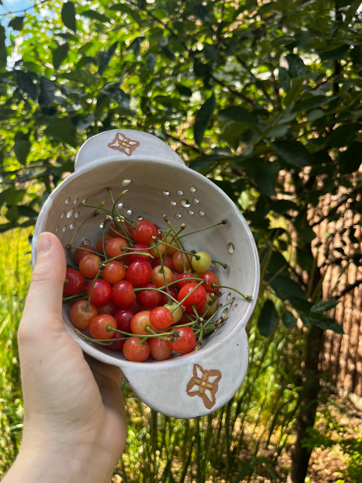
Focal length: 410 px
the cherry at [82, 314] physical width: 0.019 m.
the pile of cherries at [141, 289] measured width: 0.101 m.
